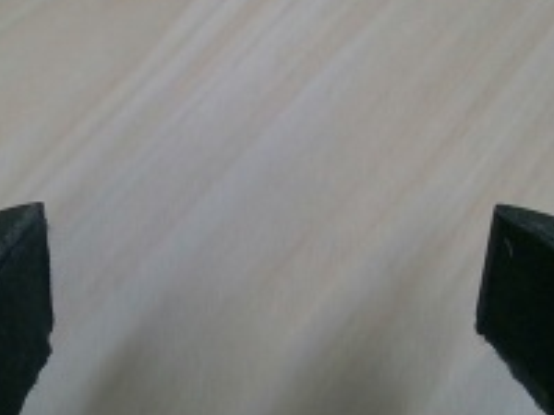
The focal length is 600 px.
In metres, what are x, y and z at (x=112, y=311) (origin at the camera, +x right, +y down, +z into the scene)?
(-0.035, 0.022, 0.125)

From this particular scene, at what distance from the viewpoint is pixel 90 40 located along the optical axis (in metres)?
0.159

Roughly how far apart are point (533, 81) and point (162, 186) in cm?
10.1

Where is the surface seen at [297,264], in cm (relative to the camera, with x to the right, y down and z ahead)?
(0.4, 1.3, 13.4)

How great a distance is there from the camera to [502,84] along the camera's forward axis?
6.42 inches

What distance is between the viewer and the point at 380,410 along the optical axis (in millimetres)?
122

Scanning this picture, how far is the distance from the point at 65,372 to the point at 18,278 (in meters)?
0.046

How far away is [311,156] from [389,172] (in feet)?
0.062

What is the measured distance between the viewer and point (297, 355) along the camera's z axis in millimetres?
125

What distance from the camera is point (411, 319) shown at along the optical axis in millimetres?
131

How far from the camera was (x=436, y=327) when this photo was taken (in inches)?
5.14

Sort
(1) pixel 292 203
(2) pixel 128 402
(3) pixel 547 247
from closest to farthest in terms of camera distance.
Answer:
(3) pixel 547 247
(2) pixel 128 402
(1) pixel 292 203

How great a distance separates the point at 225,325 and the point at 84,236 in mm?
38

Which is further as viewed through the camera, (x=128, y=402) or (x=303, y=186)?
(x=303, y=186)

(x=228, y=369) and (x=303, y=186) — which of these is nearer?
(x=228, y=369)

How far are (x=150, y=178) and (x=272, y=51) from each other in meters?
0.050

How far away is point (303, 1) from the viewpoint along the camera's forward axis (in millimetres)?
171

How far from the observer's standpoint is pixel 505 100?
16.1cm

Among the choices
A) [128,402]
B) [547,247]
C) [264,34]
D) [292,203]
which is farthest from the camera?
[264,34]

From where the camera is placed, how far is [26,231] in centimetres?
8.4

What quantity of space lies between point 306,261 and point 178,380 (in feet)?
0.124

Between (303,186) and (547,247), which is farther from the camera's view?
(303,186)

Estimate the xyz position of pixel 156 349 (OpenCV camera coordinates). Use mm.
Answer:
(-25, 29, 122)
